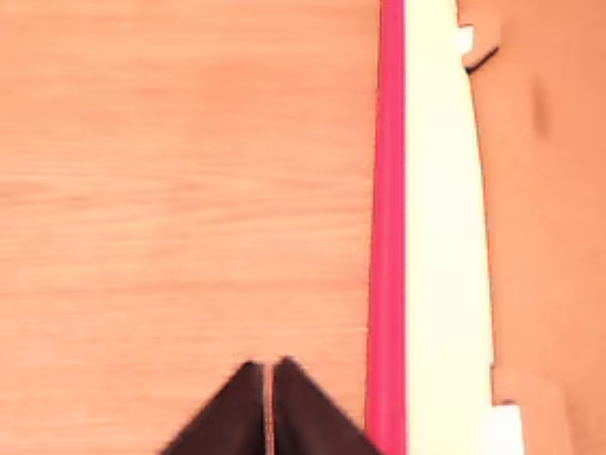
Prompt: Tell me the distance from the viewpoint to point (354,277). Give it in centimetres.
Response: Maybe 30.8 cm.

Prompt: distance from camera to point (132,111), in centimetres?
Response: About 37.6 cm.

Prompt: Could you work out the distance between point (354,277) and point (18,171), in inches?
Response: My estimate is 5.1 in.

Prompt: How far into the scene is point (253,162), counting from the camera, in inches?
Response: It's 13.9 in away.

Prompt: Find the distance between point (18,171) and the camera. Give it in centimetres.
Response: About 34.6 cm from the camera.

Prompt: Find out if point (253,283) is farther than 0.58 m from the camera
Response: no

